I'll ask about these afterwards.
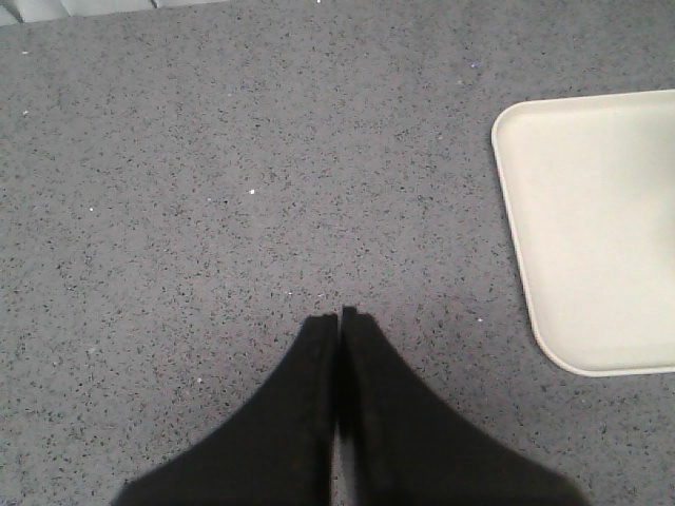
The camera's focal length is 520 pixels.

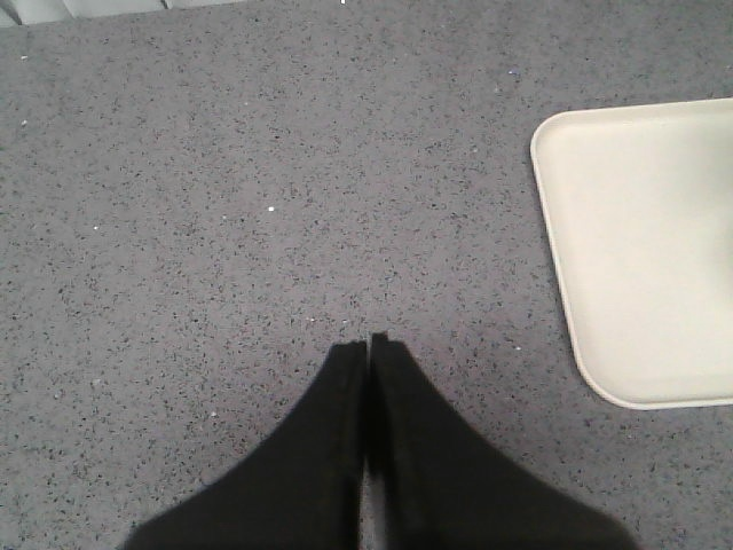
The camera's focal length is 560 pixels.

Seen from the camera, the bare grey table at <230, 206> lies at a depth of 42.8 cm.
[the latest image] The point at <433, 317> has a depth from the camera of 37.8 cm.
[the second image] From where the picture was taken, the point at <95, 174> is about 45.0 cm away.
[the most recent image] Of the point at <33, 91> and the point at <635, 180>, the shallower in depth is the point at <635, 180>.
